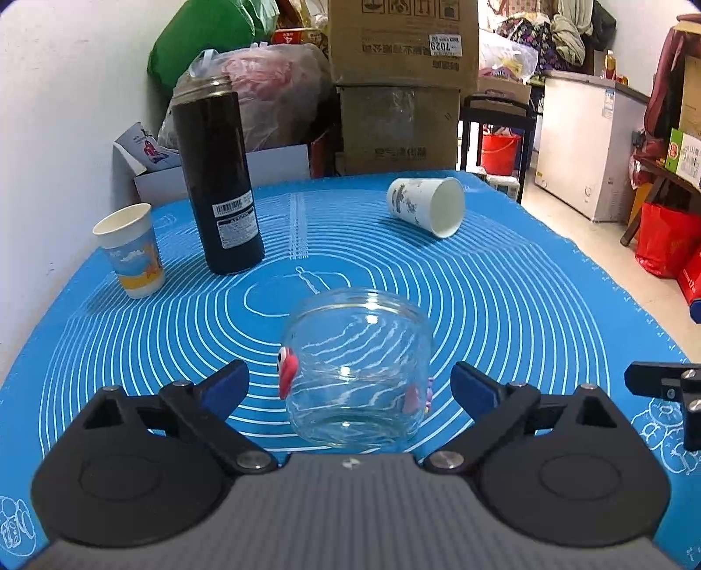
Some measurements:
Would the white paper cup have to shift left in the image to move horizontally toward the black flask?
Yes
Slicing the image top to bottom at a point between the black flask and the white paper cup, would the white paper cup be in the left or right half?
Right
